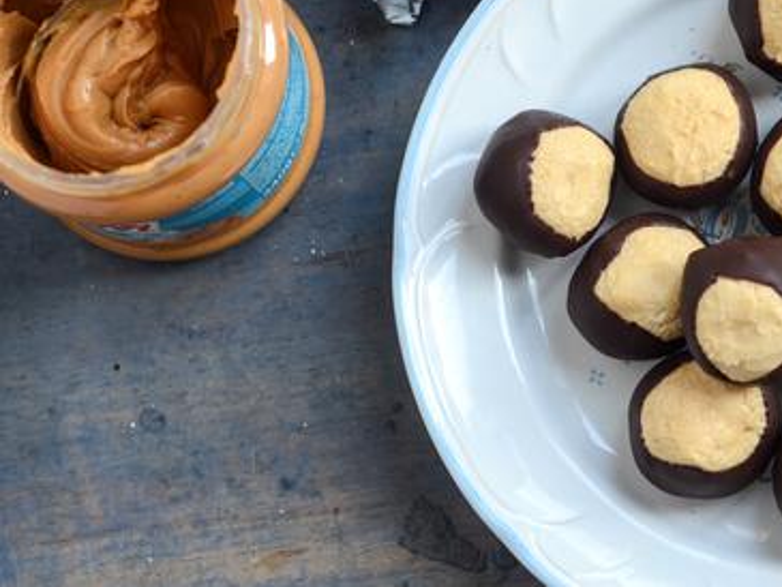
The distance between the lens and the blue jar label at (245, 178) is 18.4 in.
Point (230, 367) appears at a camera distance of 20.0 in.
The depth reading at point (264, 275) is 20.0 in.
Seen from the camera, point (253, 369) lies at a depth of 19.9 in.
